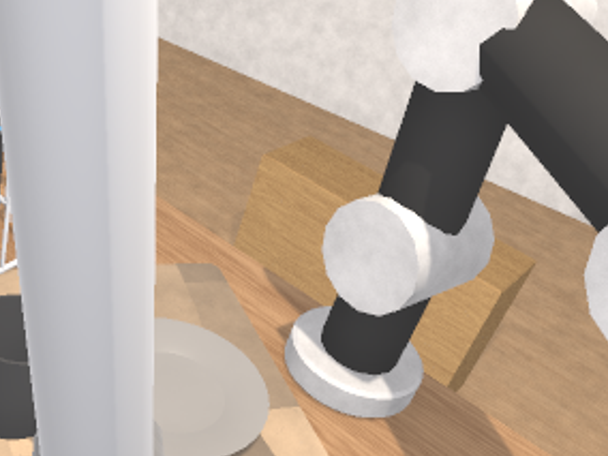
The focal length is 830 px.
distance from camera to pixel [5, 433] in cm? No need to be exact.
67 centimeters

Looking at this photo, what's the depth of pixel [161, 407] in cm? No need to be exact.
76 centimeters

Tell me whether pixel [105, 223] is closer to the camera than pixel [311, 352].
yes

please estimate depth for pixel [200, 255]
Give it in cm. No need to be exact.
99 centimeters

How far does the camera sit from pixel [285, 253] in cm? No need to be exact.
200 centimeters

